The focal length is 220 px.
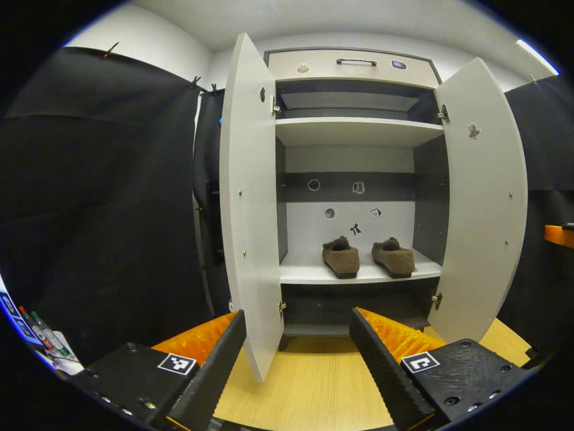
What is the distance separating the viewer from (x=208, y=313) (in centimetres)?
128.6

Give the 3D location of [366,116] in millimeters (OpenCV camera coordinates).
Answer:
(310, -454, 726)

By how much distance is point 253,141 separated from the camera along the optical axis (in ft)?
1.179

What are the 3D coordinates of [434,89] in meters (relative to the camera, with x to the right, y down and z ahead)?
(0.441, -0.452, 0.424)

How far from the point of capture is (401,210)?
74.7 cm

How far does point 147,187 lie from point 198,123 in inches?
23.09

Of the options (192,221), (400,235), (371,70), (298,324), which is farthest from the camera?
(192,221)

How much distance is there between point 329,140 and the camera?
68.0 centimetres

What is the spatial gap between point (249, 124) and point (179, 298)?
1.174 metres

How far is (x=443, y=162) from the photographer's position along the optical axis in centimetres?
48.6

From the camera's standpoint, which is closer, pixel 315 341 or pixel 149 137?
pixel 315 341

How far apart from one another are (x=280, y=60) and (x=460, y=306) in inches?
36.50

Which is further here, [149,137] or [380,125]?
[149,137]

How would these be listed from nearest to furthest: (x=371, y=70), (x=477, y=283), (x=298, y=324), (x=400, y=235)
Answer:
(x=477, y=283) → (x=371, y=70) → (x=298, y=324) → (x=400, y=235)

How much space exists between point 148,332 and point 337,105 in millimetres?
1520

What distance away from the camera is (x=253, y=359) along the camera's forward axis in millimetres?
316

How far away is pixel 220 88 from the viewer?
1.154 m

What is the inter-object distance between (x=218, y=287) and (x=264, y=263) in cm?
106.4

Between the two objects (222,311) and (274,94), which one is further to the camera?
(222,311)

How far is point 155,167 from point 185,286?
2.551 ft

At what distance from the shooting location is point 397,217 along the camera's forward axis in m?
0.751

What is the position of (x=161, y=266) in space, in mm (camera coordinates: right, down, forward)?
(-674, 299, 964)

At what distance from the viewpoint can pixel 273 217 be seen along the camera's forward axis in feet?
1.625
